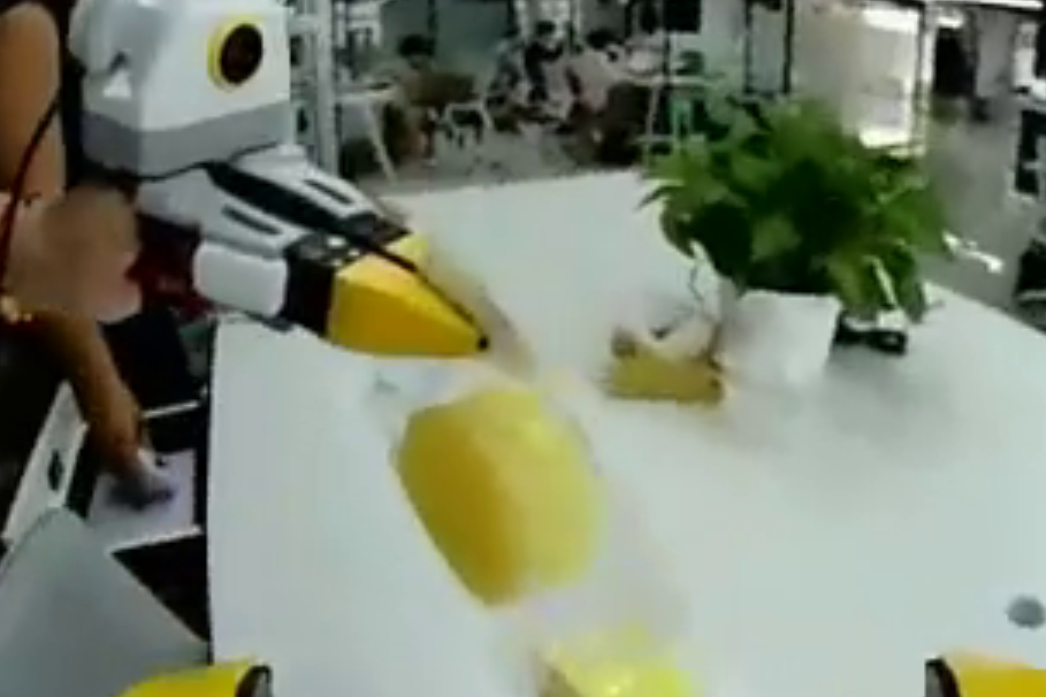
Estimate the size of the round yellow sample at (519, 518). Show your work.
Actual span ≈ 6.9 cm
Endpoints: (460, 399), (554, 587)
Span in the image = √((554 - 460)² + (587 - 399)²) = 210 px
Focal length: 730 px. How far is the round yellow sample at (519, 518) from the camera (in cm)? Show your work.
Distance from the camera = focal length × actual span / span in the image = 730 × 6.9 / 210 = 24.0 cm
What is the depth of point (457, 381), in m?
0.244
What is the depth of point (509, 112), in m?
6.020
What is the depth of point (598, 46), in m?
5.899
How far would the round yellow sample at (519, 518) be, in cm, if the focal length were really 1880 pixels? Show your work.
Distance from the camera = focal length × actual span / span in the image = 1880 × 6.9 / 210 = 61.8 cm
